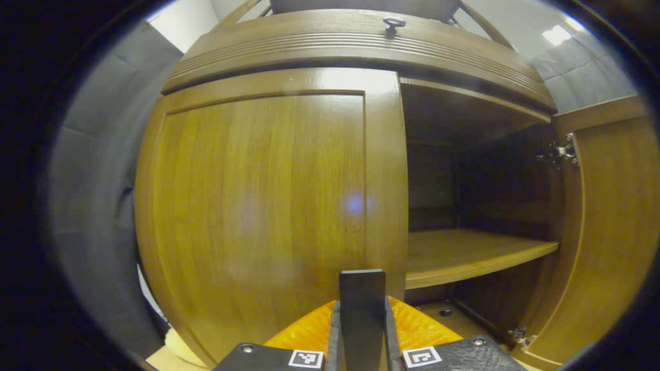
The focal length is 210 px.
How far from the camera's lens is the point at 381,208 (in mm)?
161

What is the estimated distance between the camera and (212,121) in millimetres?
166

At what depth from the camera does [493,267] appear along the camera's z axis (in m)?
0.169

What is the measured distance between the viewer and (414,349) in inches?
2.26

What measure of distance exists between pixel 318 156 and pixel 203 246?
5.49 inches

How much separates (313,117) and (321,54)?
8.9cm

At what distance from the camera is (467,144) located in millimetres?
438

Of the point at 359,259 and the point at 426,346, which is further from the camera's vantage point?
the point at 359,259

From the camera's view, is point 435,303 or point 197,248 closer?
point 197,248

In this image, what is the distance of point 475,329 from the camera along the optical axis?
11.69 inches

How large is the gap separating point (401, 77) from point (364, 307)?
9.33 inches

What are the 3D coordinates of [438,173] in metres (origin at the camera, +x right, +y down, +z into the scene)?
(0.317, -0.043, 0.550)

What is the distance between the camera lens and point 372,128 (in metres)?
0.165

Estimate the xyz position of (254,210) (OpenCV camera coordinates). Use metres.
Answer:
(-0.062, 0.022, 0.161)

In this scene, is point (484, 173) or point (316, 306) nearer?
point (316, 306)

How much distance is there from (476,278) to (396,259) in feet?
1.507

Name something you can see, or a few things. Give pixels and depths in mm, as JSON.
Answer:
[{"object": "wooden shoe cabinet", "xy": [356, 44], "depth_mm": 177}, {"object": "inner shelf", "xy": [473, 255], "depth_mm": 214}]

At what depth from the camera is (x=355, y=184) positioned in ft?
0.535
